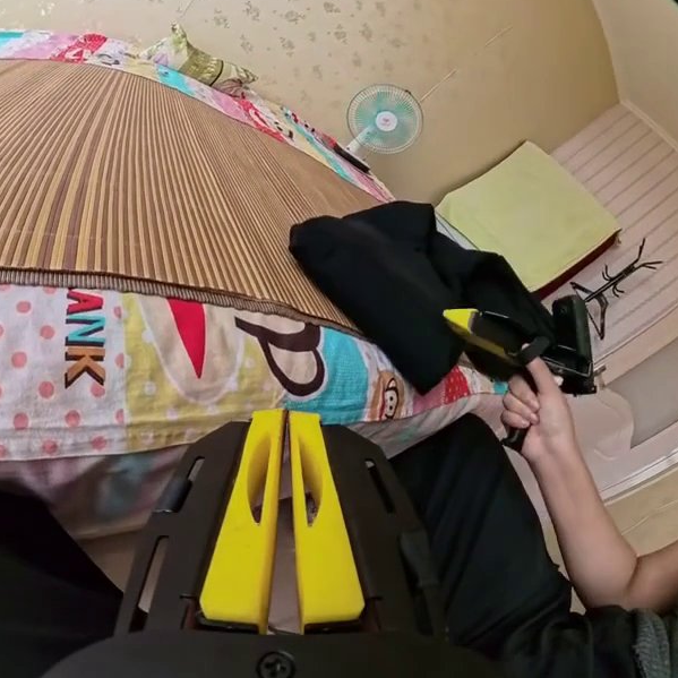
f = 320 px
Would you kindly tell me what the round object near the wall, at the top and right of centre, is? An electric fan
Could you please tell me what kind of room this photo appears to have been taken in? A bedroom
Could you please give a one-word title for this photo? Bedside
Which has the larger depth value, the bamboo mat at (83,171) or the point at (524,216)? The point at (524,216)
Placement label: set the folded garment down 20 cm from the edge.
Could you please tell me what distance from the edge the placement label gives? The label gives a distance of 20 cm from the edge.
